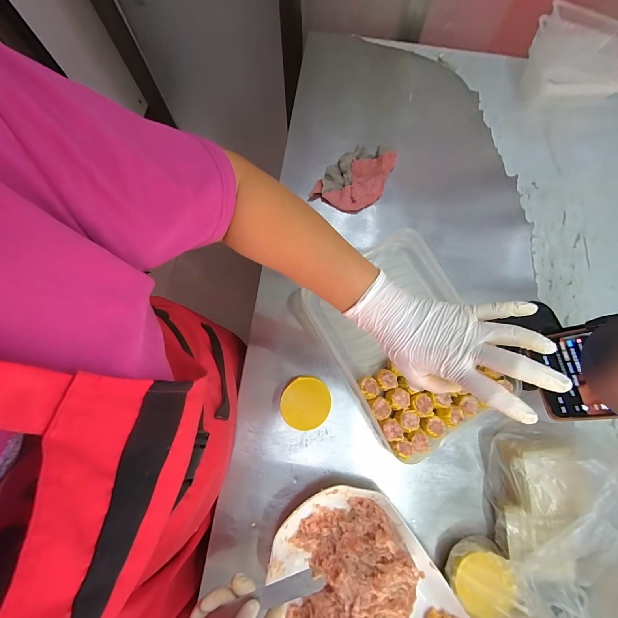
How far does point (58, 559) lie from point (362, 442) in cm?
38.4

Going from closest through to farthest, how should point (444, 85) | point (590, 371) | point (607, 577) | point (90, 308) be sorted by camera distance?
1. point (90, 308)
2. point (590, 371)
3. point (607, 577)
4. point (444, 85)

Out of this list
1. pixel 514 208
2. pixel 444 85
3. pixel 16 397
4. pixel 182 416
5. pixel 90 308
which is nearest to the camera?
pixel 16 397

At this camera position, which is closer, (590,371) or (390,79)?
(590,371)

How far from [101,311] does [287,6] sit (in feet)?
3.758

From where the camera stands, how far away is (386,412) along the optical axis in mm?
438

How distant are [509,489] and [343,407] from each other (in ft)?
0.797

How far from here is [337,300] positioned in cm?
29.8

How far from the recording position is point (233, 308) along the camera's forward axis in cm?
54.0

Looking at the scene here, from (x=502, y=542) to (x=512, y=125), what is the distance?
28.16 inches

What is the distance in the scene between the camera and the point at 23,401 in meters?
0.140

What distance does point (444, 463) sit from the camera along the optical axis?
0.459 meters

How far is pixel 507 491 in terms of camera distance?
417 mm

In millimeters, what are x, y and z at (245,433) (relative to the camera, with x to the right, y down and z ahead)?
(-96, 189, 469)

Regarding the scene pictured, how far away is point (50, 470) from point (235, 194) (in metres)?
0.215

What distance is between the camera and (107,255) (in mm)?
171

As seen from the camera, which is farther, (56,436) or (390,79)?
(390,79)

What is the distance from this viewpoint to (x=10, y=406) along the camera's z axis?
0.449ft

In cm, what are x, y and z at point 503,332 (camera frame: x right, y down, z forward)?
(17.2, 2.1, 27.3)

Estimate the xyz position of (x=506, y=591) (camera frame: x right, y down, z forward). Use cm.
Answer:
(23.0, 32.9, 36.1)

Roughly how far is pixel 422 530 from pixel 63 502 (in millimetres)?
463

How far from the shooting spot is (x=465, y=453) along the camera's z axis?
18.37 inches

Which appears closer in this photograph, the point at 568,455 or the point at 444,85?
the point at 568,455
